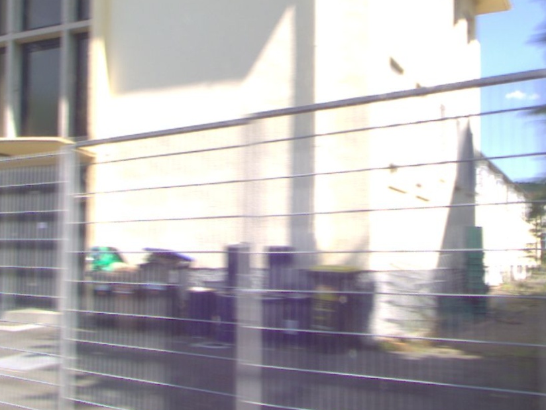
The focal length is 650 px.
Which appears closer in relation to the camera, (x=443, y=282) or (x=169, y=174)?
(x=169, y=174)

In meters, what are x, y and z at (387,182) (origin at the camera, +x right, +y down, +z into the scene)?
(1.58, -0.30, 8.91)

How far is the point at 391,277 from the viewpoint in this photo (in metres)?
8.89

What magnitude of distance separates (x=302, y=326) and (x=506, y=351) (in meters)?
2.66

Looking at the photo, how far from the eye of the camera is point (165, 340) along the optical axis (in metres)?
8.84

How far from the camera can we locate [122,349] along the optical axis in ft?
27.1

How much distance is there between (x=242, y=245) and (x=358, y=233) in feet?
5.21

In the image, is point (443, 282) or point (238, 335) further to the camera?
point (443, 282)

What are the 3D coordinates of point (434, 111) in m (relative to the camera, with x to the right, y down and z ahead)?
(2.88, -1.60, 11.52)

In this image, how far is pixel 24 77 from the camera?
11.8 m

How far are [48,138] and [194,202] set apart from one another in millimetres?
3337

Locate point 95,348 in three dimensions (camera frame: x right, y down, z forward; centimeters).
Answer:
(-225, 176, 834)

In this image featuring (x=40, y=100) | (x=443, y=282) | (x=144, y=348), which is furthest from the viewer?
(x=40, y=100)

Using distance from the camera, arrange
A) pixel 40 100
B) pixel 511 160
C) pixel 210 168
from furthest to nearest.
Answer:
1. pixel 40 100
2. pixel 210 168
3. pixel 511 160

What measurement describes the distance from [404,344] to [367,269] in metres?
1.05

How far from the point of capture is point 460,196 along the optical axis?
44.3 ft

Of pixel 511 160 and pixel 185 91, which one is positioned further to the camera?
pixel 185 91

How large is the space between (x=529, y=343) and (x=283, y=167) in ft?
13.9

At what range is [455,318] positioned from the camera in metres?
10.6

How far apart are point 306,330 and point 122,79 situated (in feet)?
16.5

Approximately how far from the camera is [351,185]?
28.5ft

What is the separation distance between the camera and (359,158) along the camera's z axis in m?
8.64

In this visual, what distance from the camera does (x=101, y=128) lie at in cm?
1055
